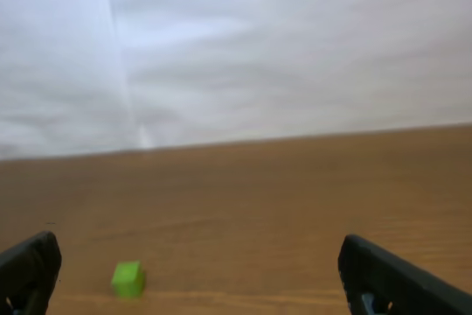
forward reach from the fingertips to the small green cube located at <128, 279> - 0.119 metres
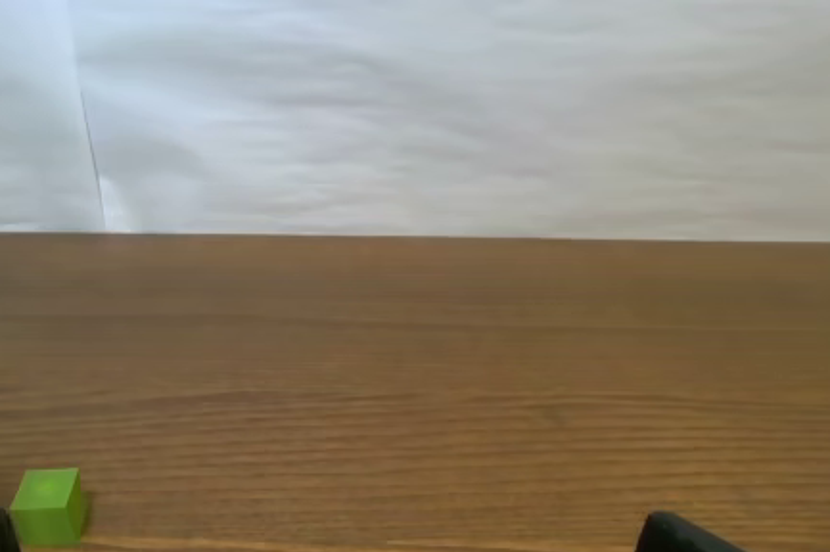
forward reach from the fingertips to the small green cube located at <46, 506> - 0.128 metres
